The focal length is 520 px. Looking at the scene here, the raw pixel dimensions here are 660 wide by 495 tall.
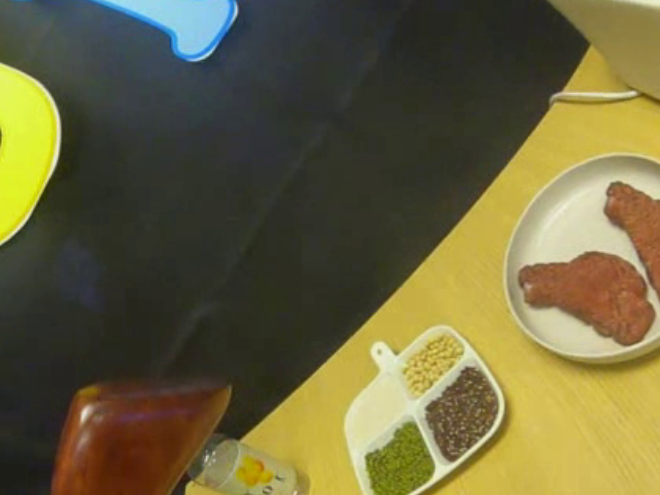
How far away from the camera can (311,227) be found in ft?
2.26

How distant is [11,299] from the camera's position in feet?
1.93

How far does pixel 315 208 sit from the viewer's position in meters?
0.69

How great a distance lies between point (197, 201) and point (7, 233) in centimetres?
25.9

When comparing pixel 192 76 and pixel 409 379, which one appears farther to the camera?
pixel 192 76

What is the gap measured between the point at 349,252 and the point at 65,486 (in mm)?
644

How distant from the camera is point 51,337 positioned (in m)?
0.61

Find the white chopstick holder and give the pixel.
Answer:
(659,36)

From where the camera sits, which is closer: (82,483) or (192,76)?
(82,483)

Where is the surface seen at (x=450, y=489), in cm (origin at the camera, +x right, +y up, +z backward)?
(12.4, -21.6, -38.7)

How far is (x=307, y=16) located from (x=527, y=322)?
490mm

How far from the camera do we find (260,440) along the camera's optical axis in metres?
0.66

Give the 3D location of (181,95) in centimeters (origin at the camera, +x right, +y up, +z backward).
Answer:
(-16.7, 22.5, -60.6)

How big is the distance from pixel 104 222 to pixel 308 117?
0.32m

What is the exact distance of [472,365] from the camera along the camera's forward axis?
460mm

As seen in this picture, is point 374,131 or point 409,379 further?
point 374,131

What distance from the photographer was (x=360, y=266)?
0.72 meters

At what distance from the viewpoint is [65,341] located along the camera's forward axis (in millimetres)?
620
